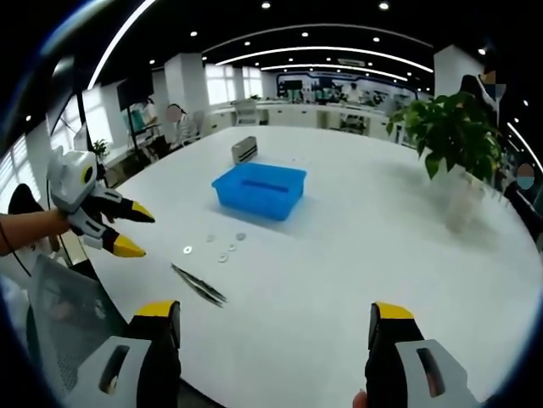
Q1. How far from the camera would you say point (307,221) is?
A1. 32.1 centimetres.

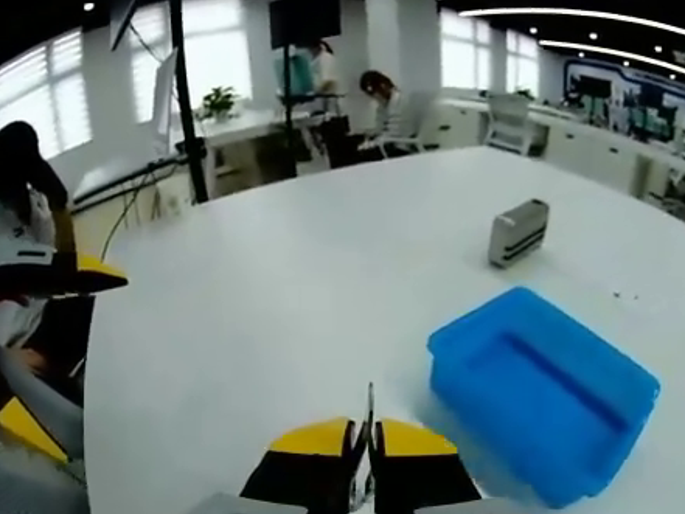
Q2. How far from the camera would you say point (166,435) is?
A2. 21.0 centimetres.

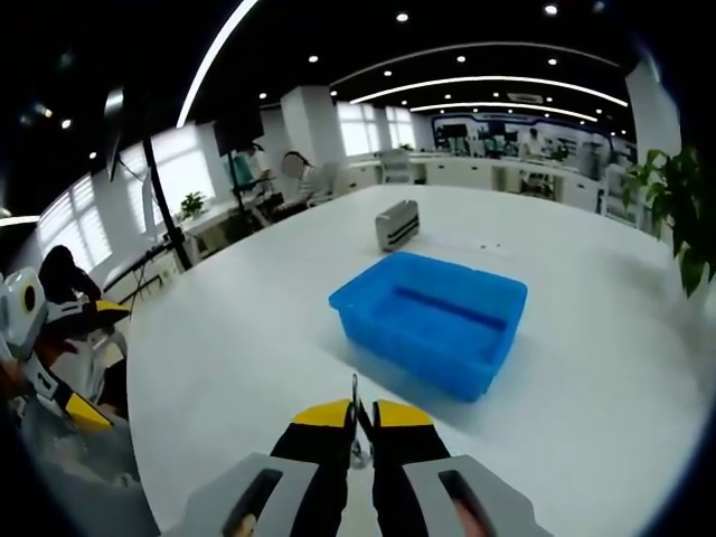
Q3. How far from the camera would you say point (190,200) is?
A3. 227.6 centimetres.

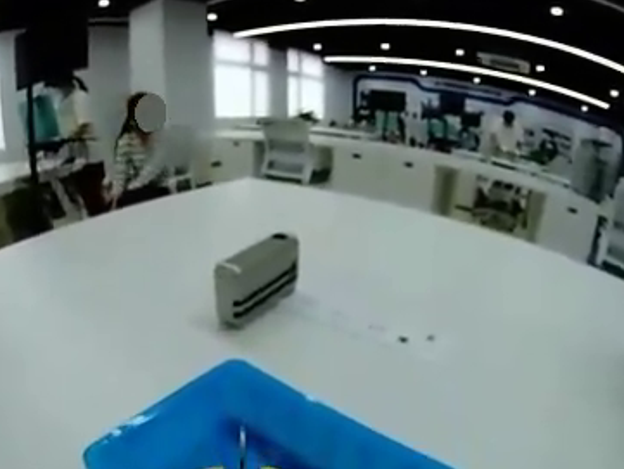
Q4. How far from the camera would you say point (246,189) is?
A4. 95.7 centimetres.

